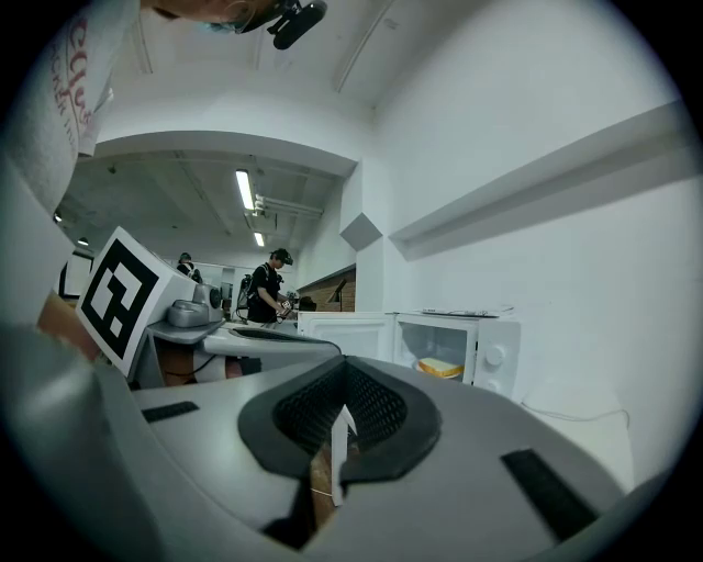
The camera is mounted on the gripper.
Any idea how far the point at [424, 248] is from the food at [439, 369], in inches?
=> 28 in
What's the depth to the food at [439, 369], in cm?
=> 45 cm
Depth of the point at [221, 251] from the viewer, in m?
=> 5.10 m
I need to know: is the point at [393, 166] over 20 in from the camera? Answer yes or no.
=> yes
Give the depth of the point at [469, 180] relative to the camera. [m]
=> 0.54 m
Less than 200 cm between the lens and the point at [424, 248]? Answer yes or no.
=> yes
